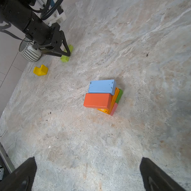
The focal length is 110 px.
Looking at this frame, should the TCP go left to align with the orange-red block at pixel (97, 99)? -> No
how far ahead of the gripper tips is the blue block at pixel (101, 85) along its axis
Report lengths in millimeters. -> 169 millimeters
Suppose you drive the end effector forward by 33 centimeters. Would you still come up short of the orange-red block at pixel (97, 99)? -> No
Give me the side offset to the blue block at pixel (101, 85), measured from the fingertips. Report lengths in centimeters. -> Right 3.4 centimeters
